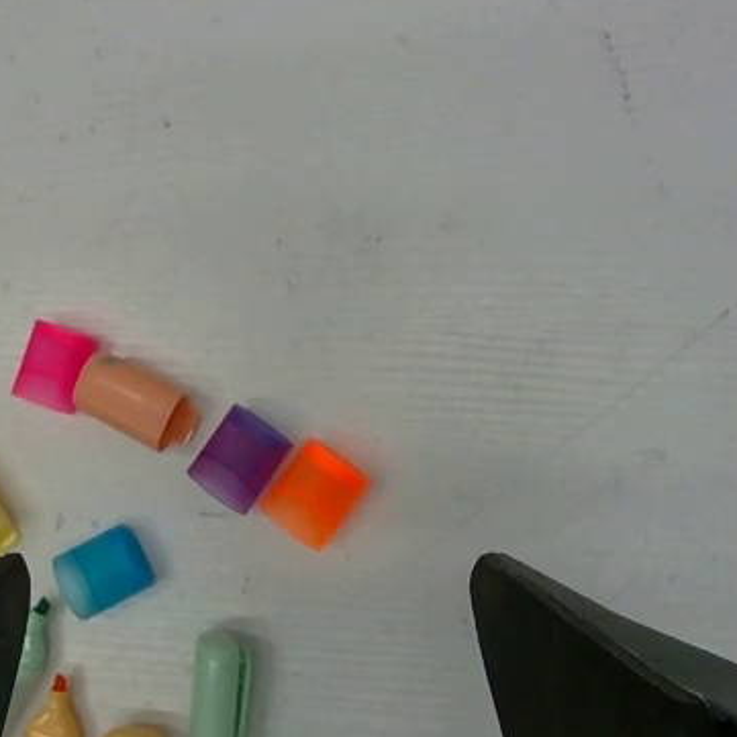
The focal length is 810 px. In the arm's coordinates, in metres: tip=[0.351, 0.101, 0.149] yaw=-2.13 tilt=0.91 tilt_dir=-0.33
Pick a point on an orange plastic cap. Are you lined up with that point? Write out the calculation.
Orange plastic cap: at (317, 490)
Where the gripper would land if it went straight down: (358, 497)
Gap right in the picture ≈ -0.014 m
Gap up in the picture ≈ 0.002 m
Picture right, in the arm's axes = (cos(yaw), sin(yaw)) = (cos(-2.13), sin(-2.13)) = (-0.531, -0.848)
Picture up, in the arm's axes = (-sin(yaw), cos(yaw)) = (0.848, -0.531)
Move = gap right · picture right + gap up · picture up = -0.014 · (-0.531, -0.848) + 0.002 · (0.848, -0.531) = (0.009, 0.011) m
Goal = tip + move = (0.351, 0.101) + (0.009, 0.011) = (0.360, 0.112) m
Distance to move = √(0.009² + 0.011²) = 0.014 m
Lined up (within 0.02 m)? 0.014 < 0.02, so yes
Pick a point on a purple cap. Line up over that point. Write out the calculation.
Purple cap: at (235, 462)
Where the gripper would land if it went straight down: (358, 497)
Gap right in the picture ≈ -0.042 m
Gap up in the picture ≈ 0.011 m
Picture right, in the arm's axes = (cos(yaw), sin(yaw)) = (cos(-2.13), sin(-2.13)) = (-0.531, -0.848)
Picture up, in the arm's axes = (-sin(yaw), cos(yaw)) = (0.848, -0.531)
Move = gap right · picture right + gap up · picture up = -0.042 · (-0.531, -0.848) + 0.011 · (0.848, -0.531) = (0.032, 0.030) m
Goal = tip + move = (0.351, 0.101) + (0.032, 0.030) = (0.383, 0.131) m
Distance to move = √(0.032² + 0.030²) = 0.044 m
Lined up to begin with (within 0.02 m)? 0.044 ≥ 0.02, so no
